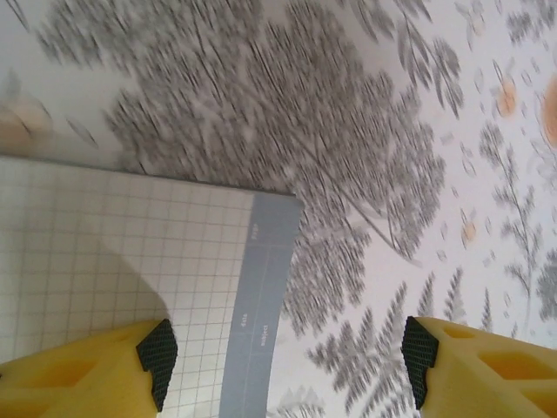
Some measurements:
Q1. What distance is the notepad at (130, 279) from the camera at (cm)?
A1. I'd say 9.8 centimetres.

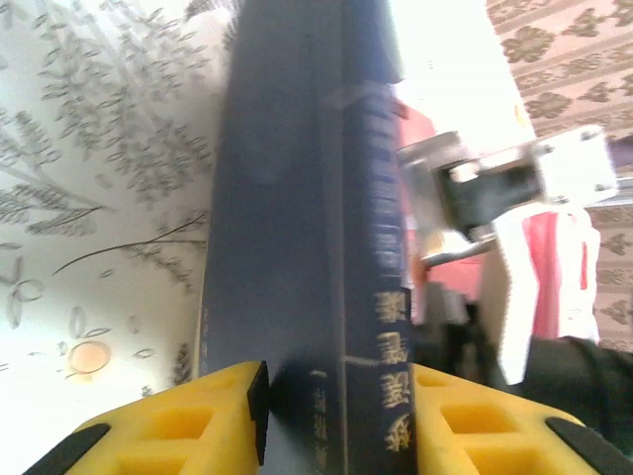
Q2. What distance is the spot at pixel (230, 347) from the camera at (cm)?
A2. I'd say 12.4 centimetres.

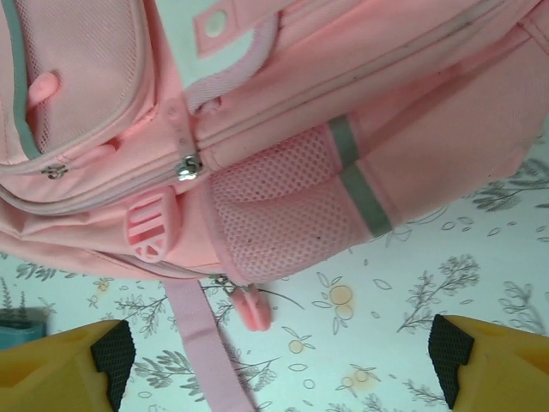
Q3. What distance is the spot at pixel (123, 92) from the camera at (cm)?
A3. I'd say 17.6 centimetres.

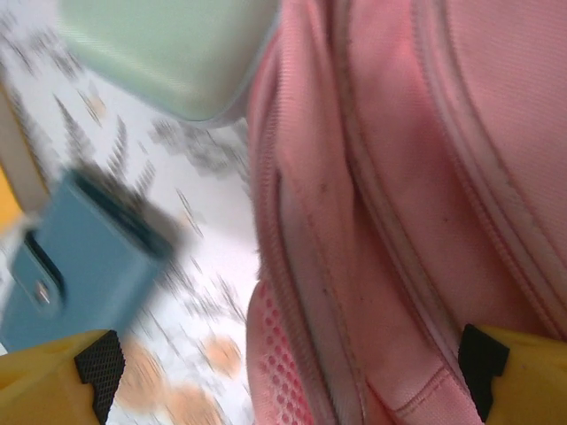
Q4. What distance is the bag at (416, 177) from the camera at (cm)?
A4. I'd say 9.3 centimetres.

